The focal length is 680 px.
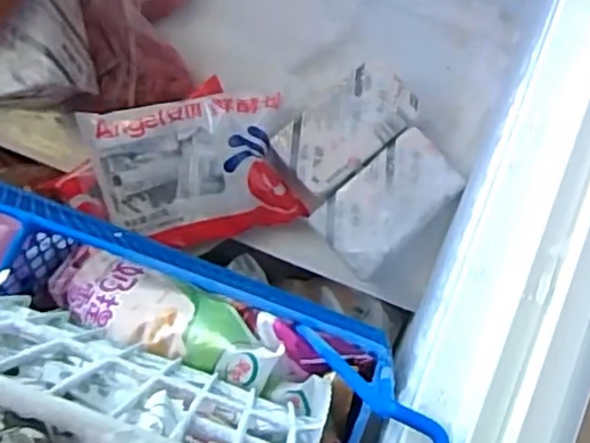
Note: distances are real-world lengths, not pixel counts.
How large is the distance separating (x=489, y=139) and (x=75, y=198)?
36.2 cm

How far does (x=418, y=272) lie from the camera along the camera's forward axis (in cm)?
57.5

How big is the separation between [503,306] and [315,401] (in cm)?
13.1

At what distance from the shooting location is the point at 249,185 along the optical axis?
23.06 inches

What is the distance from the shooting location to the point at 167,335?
0.366 metres

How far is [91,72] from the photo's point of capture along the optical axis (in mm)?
615

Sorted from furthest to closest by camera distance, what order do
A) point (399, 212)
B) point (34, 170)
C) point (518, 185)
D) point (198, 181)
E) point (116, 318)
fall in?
point (34, 170), point (198, 181), point (399, 212), point (116, 318), point (518, 185)

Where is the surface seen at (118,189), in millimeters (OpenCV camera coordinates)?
(-146, -29, 610)

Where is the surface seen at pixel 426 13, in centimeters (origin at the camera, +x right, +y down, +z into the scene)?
(12.4, -19.5, 60.9)

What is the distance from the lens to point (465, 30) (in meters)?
0.595

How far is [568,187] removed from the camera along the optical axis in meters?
0.238

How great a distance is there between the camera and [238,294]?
1.248 feet

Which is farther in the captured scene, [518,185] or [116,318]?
[116,318]

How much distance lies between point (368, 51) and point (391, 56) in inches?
0.87

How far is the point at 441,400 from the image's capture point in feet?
0.885

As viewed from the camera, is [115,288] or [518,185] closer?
[518,185]

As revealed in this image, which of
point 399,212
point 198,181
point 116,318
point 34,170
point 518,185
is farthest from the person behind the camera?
point 34,170

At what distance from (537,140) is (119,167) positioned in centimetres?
41.6

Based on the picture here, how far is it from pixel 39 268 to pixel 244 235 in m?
0.215

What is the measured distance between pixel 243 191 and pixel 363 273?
12.6 centimetres

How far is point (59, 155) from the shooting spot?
66.9 cm

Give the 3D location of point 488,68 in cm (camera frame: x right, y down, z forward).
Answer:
(17.4, -13.6, 57.7)
